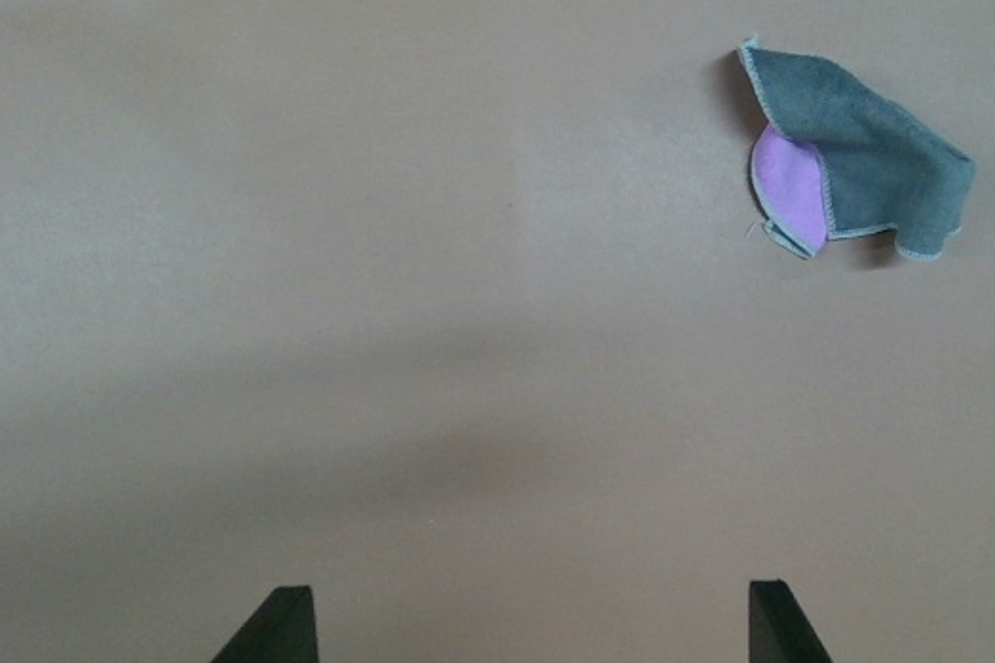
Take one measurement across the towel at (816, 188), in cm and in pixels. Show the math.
Real size ≈ 12.9 cm
Edges: (780, 244), (877, 96)
Size in pixels = √((877 − 780)² + (244 − 96)²) = 177 px
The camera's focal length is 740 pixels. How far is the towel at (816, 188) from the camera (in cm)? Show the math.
Depth = focal length × real size / size in pixels = 740 × 12.9 / 177 = 53.9 cm
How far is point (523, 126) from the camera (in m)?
0.56
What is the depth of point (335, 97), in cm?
55.6
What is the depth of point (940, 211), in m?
0.50
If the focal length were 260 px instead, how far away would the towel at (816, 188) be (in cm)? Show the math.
Depth = focal length × real size / size in pixels = 260 × 12.9 / 177 = 18.9 cm
